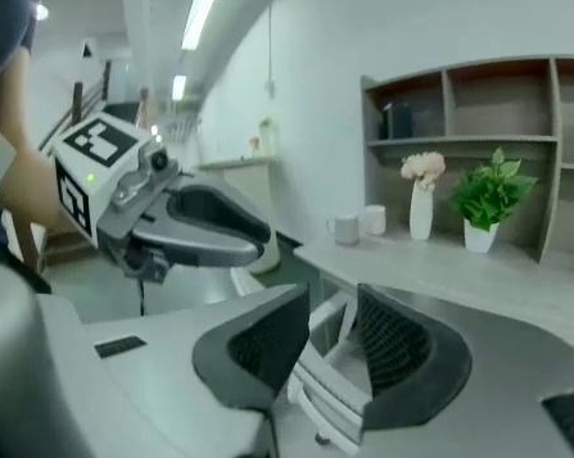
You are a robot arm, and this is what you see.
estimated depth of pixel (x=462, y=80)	13.0 inches.
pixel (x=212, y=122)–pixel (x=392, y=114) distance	132.8 inches.
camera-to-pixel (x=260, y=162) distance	45.7 inches.
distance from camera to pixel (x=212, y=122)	120.6 inches.
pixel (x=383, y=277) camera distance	17.6 inches.
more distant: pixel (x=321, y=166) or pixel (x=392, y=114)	Pixel (x=321, y=166).
